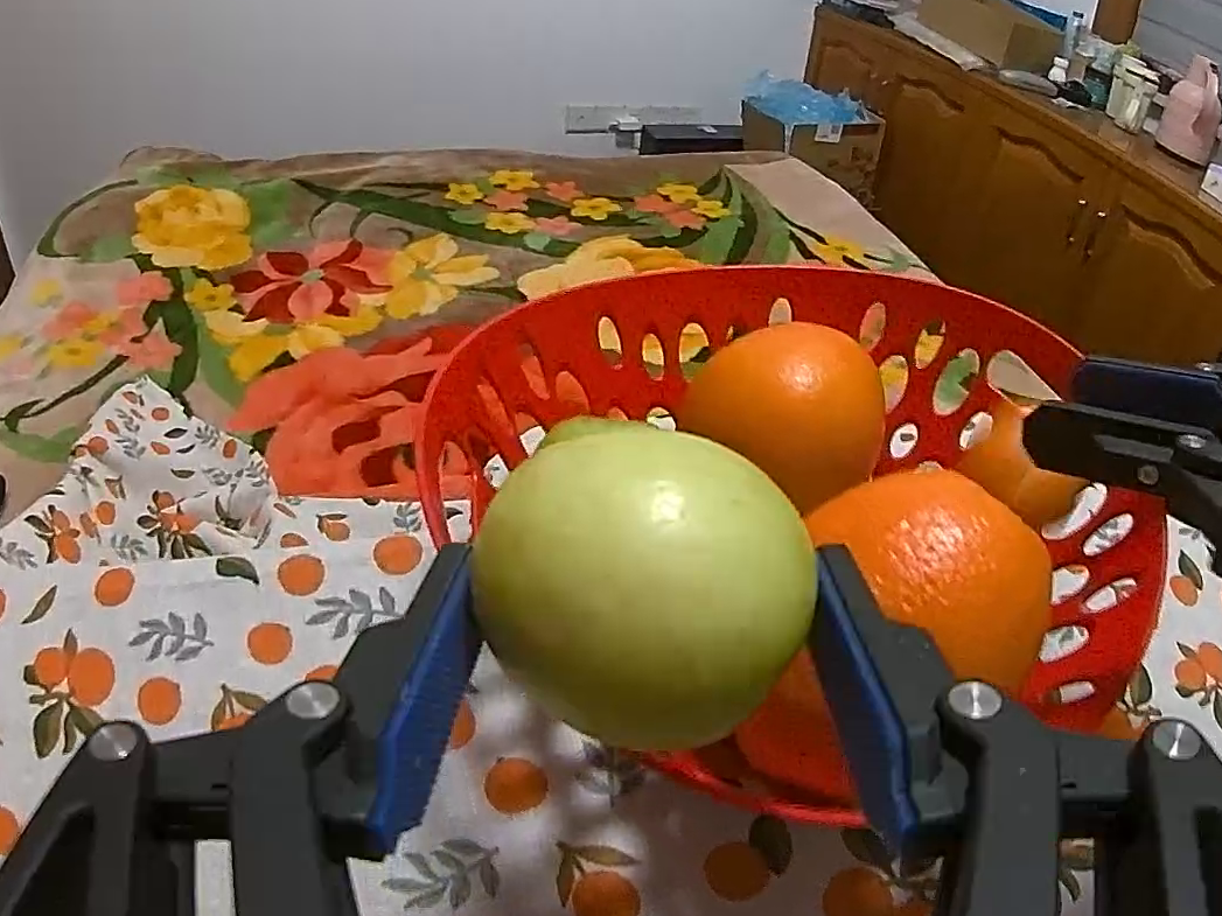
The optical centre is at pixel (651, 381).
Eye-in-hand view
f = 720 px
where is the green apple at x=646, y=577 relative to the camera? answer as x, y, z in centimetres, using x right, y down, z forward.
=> (0.0, 2.6, 8.9)
